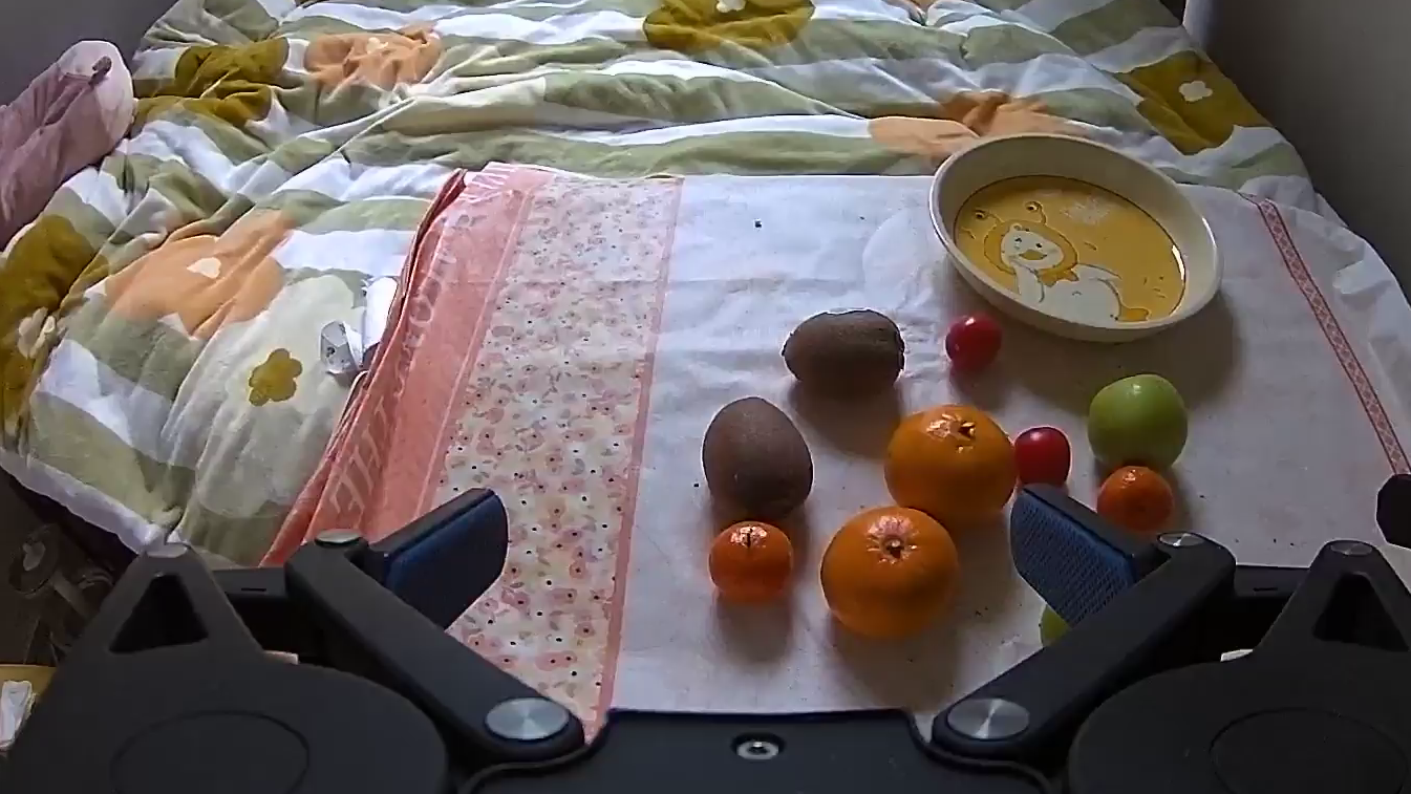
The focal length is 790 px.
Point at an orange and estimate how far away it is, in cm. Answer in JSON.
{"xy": [889, 566], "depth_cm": 30.7}
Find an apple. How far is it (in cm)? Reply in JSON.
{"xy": [1139, 420], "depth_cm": 35.2}
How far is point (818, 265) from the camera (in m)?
0.500
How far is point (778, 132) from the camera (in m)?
0.905
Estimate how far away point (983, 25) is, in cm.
103.7
